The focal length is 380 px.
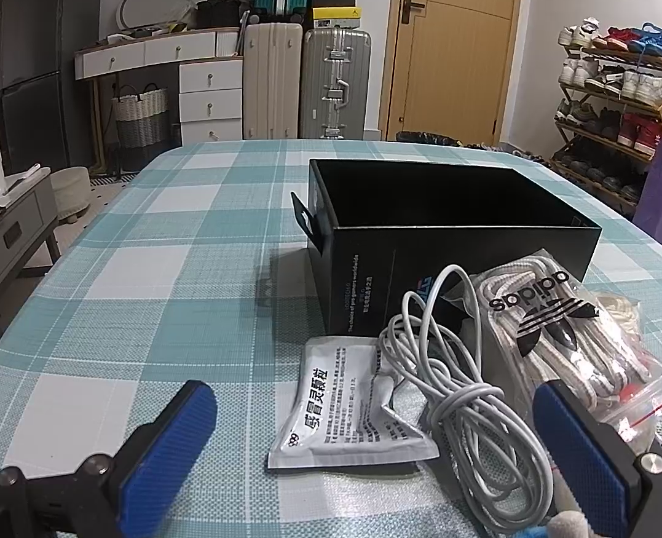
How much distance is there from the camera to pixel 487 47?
6.928ft

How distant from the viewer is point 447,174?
0.290m

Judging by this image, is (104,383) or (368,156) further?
(368,156)

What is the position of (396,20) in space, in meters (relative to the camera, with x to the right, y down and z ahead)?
(0.372, -1.582, 2.001)

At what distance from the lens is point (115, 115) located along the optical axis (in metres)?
1.769

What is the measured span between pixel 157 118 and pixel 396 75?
59.20 inches

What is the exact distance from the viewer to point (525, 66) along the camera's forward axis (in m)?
2.117

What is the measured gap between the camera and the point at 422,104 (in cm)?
233.6

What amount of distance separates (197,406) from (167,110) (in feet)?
7.290

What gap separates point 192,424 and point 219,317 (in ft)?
0.485

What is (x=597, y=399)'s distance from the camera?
0.121 meters

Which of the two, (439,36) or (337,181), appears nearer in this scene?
(337,181)

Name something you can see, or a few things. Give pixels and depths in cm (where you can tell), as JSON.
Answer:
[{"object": "coiled white cable", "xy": [471, 418]}, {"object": "white sachet", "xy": [345, 412], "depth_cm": 16.6}, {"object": "open black box", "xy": [452, 233], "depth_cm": 18.4}, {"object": "teal checked tablecloth", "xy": [145, 295], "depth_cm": 24.7}]

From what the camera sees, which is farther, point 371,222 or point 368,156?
point 368,156

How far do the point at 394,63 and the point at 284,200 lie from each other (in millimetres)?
2210

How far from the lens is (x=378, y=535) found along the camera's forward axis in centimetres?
11.9

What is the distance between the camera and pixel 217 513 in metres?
0.125

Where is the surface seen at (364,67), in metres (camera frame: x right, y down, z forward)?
(0.149, -1.047, 1.767)
